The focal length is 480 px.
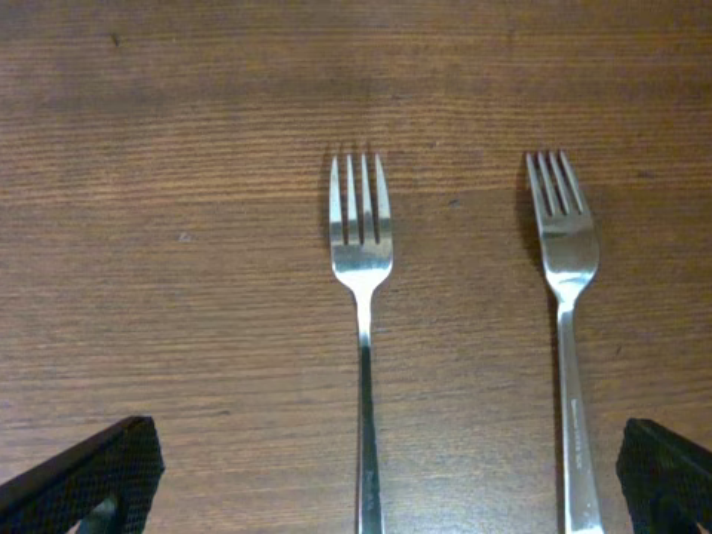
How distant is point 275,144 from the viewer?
0.211 meters

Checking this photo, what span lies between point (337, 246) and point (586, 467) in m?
0.152

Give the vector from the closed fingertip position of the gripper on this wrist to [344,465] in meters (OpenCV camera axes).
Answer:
(-0.010, 0.051, 0.114)

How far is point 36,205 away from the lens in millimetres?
204

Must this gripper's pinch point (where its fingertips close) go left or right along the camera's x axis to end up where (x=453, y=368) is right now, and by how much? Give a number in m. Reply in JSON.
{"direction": "right", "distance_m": 0.038}

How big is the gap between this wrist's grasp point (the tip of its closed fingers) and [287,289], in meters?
0.122

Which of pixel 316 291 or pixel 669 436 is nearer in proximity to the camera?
pixel 669 436

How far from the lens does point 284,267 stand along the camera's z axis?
0.209 metres

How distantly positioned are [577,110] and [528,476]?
17.1cm

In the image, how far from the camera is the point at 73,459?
0.249 feet

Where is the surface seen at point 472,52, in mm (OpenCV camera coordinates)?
(54, -99, 217)

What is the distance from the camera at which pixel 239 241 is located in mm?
208

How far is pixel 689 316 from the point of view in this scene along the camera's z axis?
220mm

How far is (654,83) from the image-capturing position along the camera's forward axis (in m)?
0.222

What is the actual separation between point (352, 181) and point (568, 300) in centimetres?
10.9

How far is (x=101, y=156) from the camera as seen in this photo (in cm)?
20.6

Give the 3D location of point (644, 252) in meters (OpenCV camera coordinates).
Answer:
(0.137, -0.007, 0.219)

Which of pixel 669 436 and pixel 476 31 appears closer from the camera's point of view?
pixel 669 436

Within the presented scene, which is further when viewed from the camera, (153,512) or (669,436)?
(153,512)

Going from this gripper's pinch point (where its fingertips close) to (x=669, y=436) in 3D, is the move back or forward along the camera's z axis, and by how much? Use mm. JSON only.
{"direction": "back", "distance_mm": 17}

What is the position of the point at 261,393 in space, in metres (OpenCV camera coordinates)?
(-0.040, 0.054, 0.207)

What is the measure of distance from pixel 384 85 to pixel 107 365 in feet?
0.552

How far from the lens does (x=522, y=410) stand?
0.214 meters

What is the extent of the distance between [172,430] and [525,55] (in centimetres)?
22.9

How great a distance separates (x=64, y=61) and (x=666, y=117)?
0.894 ft
